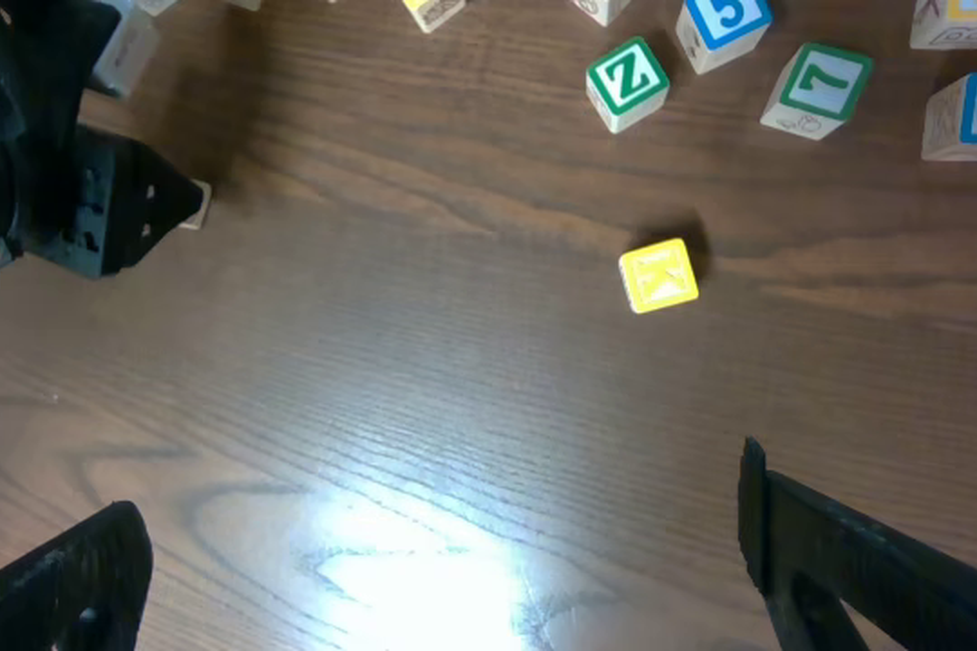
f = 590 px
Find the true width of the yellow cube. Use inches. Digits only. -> 1.3
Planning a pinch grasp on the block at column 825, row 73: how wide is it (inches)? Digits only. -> 1.3
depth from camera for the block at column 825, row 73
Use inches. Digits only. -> 10.3
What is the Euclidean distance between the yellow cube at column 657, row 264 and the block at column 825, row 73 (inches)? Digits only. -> 4.3
